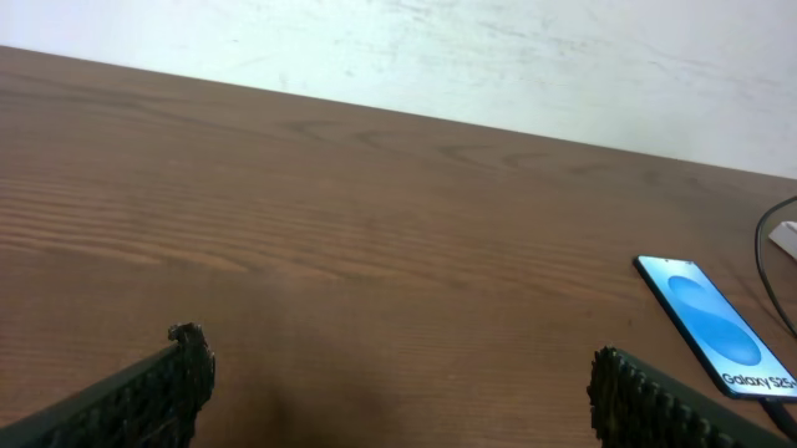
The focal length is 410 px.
### how should u move the fingers to reach the phone at (749,373) (side, height, depth)
28.4 cm right, then 18.1 cm down, then 17.0 cm forward

